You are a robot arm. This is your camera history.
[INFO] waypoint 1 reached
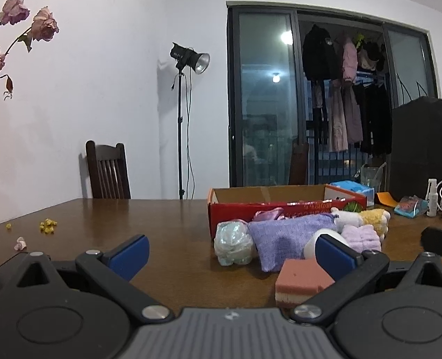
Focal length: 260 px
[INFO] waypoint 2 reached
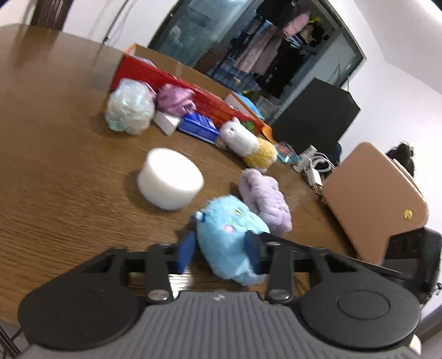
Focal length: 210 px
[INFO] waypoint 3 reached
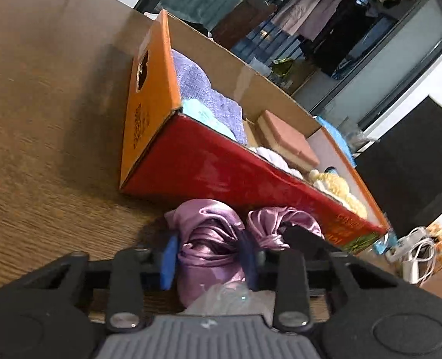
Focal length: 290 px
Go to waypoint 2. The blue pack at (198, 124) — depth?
Looks like 13.1 inches.
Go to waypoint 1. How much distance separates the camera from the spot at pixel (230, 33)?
82.8 inches, roughly.
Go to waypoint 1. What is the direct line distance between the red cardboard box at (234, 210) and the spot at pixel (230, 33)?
Around 83.7 inches.
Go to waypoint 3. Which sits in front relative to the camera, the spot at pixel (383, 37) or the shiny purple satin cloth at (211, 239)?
I'd say the shiny purple satin cloth at (211, 239).
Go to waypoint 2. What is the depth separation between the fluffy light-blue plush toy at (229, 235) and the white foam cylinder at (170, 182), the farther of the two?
Roughly 1.0 inches farther from the camera.
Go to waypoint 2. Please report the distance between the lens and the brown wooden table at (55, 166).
5.5 inches, roughly.
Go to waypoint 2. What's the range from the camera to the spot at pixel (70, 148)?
I'd estimate 6.4 inches.
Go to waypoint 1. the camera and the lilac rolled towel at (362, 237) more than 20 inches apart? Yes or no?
no
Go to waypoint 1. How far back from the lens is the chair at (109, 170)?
46.0 inches.
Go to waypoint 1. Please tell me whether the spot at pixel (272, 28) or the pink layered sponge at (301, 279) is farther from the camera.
The spot at pixel (272, 28) is further.
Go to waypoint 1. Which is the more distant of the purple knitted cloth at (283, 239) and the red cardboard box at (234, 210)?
The red cardboard box, I'd say.
